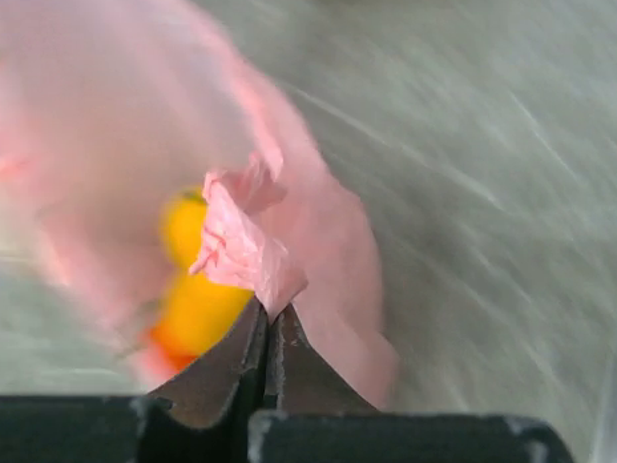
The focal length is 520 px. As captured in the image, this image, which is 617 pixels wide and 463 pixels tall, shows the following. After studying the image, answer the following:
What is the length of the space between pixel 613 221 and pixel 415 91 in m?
0.22

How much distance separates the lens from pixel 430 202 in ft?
1.59

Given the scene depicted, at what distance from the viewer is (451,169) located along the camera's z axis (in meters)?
0.49

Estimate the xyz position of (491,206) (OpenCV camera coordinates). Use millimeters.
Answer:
(161, -21, 463)

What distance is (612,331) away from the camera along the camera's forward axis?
15.64 inches

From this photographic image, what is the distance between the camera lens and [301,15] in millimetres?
623

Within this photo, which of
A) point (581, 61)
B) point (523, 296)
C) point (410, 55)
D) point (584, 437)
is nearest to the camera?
point (584, 437)

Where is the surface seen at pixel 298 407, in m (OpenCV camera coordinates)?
(-0.001, 0.026, 0.075)

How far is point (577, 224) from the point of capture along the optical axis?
0.43 meters

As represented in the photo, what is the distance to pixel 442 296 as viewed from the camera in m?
0.45

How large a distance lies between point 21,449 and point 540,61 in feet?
1.78

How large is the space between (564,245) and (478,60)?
0.20m

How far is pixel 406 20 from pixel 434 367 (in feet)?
1.19

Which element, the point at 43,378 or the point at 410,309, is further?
the point at 43,378

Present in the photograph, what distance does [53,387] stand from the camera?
0.58 m

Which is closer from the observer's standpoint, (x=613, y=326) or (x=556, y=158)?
(x=613, y=326)

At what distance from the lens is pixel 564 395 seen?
1.294ft
